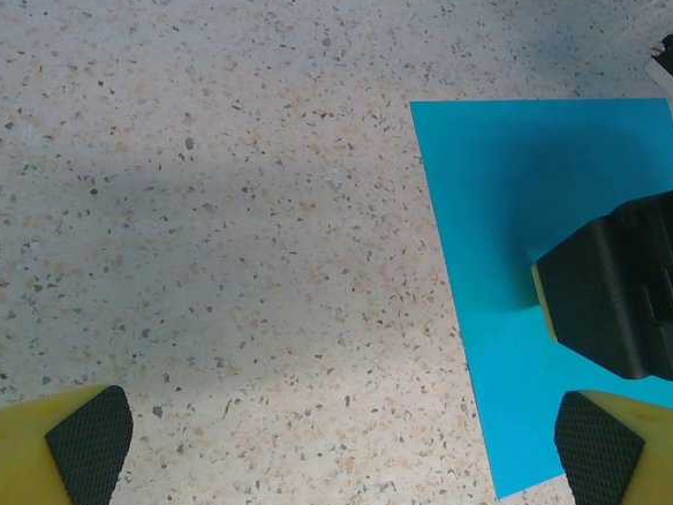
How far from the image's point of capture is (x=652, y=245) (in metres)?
0.15

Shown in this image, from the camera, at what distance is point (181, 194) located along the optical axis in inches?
7.11

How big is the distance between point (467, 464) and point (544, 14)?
25.6 cm

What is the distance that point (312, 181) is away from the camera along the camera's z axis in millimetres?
199

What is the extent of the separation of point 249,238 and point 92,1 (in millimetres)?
119

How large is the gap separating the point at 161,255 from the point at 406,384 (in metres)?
0.12

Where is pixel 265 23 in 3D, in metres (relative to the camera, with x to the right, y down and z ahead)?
(-0.033, -0.107, 0.207)

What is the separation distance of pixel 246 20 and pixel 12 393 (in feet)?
0.58

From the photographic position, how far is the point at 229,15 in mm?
202

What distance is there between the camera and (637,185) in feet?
0.86

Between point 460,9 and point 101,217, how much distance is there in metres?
0.21

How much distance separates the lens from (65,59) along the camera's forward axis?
0.577 ft

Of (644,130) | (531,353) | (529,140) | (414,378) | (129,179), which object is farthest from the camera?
(644,130)

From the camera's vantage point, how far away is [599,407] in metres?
0.08

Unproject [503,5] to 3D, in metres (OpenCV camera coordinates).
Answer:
(0.097, -0.144, 0.257)

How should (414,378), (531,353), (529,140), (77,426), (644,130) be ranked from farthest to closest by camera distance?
(644,130), (529,140), (531,353), (414,378), (77,426)

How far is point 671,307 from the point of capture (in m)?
0.15

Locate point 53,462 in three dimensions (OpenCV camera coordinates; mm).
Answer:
(-45, 33, 71)

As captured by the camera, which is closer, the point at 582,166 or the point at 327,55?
the point at 327,55

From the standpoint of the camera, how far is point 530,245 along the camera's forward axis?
9.06 inches

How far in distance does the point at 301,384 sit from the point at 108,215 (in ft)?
0.33
